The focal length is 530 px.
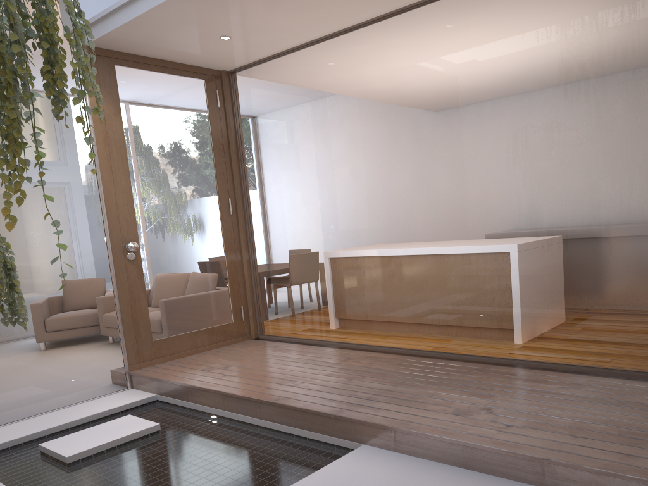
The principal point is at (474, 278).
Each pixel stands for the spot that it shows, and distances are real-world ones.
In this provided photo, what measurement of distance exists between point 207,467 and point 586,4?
3.21m

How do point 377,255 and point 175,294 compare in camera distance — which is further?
point 175,294

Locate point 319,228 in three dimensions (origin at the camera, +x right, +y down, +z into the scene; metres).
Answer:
(-1.30, -0.42, 4.43)

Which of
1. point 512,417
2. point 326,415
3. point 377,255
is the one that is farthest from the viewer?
point 377,255

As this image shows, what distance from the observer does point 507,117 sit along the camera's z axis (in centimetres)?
334

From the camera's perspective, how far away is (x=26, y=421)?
360 cm

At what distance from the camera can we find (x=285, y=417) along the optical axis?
10.3 ft

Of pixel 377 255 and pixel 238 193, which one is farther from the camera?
pixel 238 193

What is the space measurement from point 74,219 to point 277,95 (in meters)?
1.77

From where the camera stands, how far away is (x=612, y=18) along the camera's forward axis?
9.56 feet

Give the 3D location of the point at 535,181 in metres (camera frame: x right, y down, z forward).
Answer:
(0.37, -0.60, 3.30)

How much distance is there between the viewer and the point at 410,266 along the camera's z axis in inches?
155

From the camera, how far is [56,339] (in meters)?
3.78

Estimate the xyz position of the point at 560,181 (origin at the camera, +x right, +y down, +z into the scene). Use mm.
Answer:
(514, -585, 3206)

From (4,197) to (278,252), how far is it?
11.4 feet

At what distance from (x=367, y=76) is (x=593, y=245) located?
213 cm

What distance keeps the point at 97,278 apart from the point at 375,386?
2.42 metres

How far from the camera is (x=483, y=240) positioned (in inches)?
140

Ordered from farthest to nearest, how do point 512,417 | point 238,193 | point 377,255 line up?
point 238,193, point 377,255, point 512,417

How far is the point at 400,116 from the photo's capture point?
12.5ft

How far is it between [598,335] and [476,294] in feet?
2.93

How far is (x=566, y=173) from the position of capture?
3.18m
